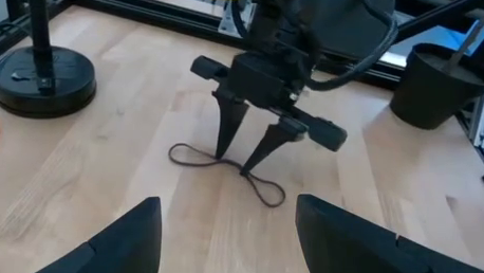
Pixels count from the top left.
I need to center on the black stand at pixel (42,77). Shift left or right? left
